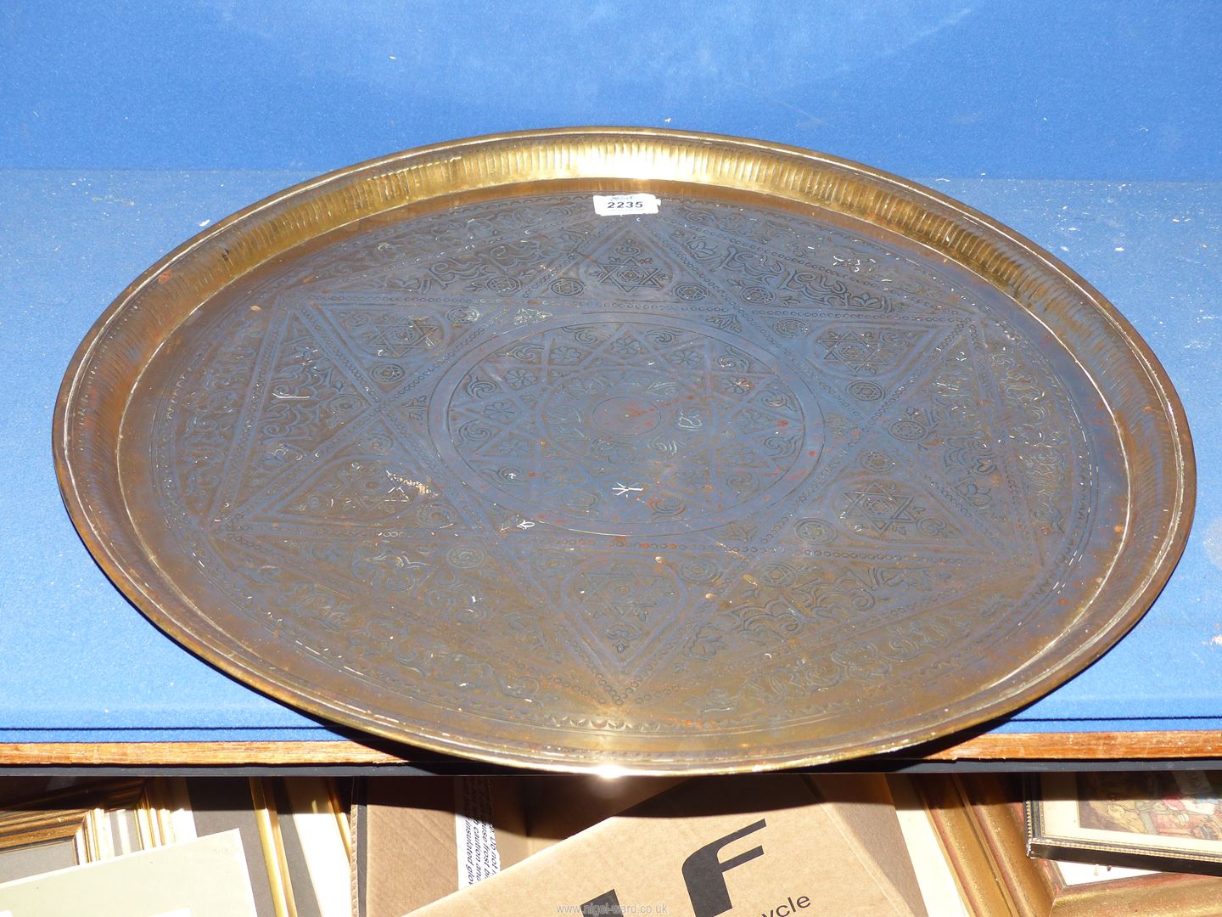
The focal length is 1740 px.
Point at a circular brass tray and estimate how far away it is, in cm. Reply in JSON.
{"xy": [628, 453], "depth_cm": 96.1}
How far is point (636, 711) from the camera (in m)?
0.822
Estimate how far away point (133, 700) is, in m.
0.873
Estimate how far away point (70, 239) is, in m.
1.144
